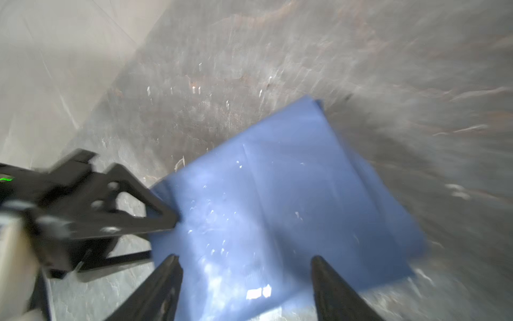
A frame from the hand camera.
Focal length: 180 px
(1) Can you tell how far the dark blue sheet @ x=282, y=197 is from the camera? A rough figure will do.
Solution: Approximately 14 centimeters.
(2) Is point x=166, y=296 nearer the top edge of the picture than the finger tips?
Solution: No.
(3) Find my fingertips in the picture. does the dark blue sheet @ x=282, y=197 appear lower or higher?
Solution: Higher.
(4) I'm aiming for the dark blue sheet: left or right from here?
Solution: Right.
